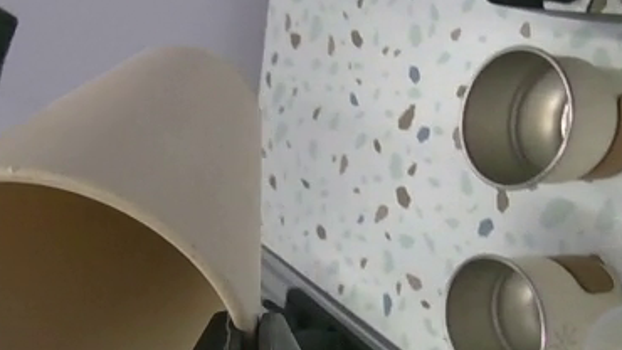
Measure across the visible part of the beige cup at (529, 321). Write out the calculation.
Real span ≈ 8.4 cm
Opposite edges: (446, 321), (594, 321)
Span in pixels = 594 − 446 = 148 px
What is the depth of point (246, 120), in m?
0.202
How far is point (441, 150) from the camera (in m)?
0.526
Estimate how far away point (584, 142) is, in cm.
34.0
